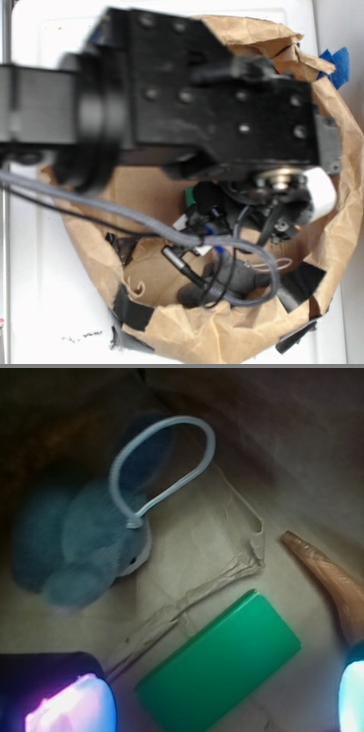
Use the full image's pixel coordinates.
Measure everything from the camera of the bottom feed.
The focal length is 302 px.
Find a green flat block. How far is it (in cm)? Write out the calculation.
Location: (219, 667)
Opposite edges: (156, 720), (280, 616)
Apparent size = sqrt((280 - 156)^2 + (720 - 616)^2) = 162 px
Physical size: about 6.1 cm
Distance from the camera = focal length * physical size / apparent size = 302 * 6.1 / 162 = 11.4 cm
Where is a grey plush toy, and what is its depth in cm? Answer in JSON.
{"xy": [76, 538], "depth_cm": 9.0}
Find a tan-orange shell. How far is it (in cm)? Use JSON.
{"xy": [354, 594], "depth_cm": 11.4}
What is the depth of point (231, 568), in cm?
12.6
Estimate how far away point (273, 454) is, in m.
0.129
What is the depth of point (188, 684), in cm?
11.3
